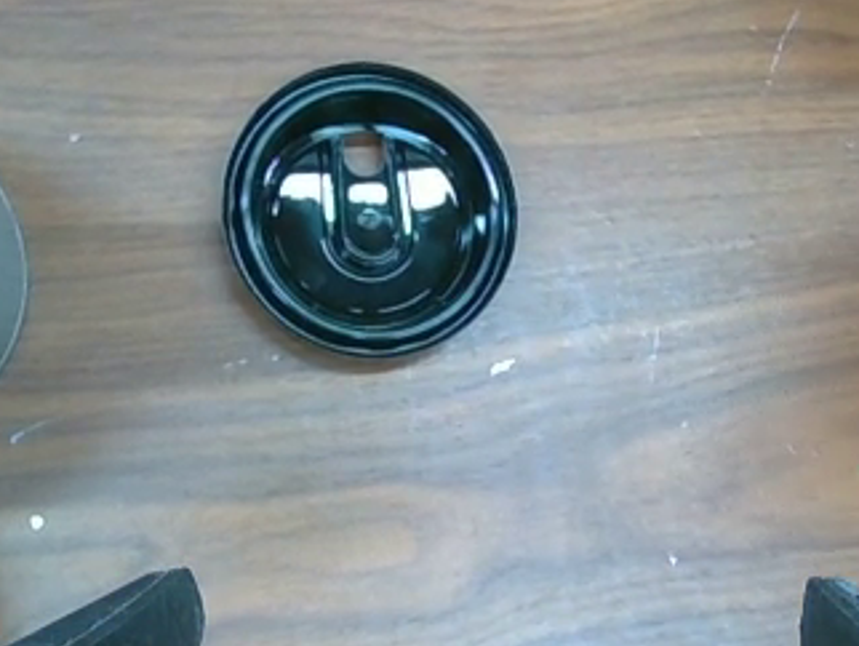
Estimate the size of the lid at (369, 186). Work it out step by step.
Real size ≈ 8.9 cm
Edges: (369, 65), (369, 356)
Size in pixels = 356 - 65 = 291 px
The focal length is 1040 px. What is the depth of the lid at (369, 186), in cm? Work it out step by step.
Distance = focal length × real size / size in pixels = 1040 × 8.9 / 291 = 31.8 cm
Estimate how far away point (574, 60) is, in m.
0.362
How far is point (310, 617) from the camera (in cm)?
32.8
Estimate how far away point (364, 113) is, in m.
0.326
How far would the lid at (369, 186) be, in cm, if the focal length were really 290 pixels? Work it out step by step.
Distance = focal length × real size / size in pixels = 290 × 8.9 / 291 = 8.9 cm
